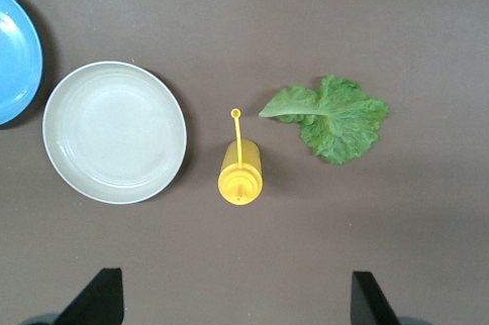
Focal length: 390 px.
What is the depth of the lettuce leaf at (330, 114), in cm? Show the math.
Real span ≈ 13.9 cm
Edges: (291, 87), (372, 144)
Span in the image = √((372 - 291)² + (144 - 87)²) = 99 px
Depth = focal length · real span / span in the image = 390 · 13.9 / 99 = 54.8 cm
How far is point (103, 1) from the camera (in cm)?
52.2
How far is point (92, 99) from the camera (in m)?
0.54
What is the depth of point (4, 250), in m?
0.59
